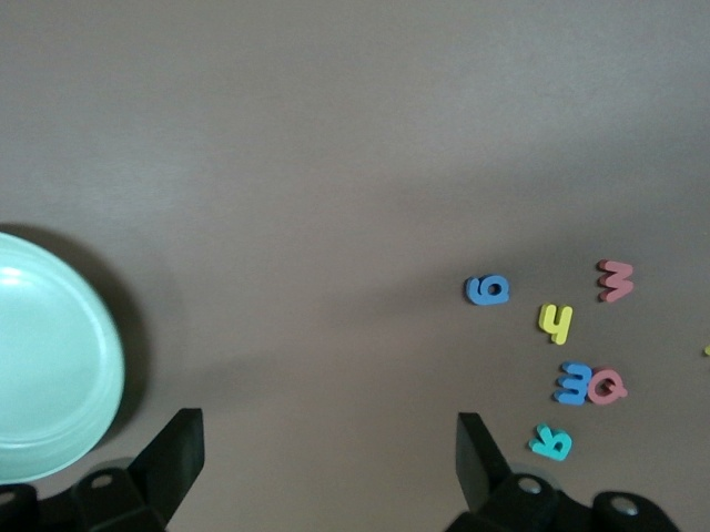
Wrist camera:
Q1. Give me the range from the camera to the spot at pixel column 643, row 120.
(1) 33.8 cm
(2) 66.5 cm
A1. (1)

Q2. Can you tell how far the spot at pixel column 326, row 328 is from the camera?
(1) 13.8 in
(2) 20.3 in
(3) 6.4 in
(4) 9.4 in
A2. (1)

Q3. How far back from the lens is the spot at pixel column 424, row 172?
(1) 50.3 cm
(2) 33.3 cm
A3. (2)

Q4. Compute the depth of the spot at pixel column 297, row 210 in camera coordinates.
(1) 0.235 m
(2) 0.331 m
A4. (2)

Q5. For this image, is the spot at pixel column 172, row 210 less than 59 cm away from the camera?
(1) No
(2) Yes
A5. (2)

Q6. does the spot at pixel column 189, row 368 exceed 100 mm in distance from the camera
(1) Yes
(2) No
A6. (1)

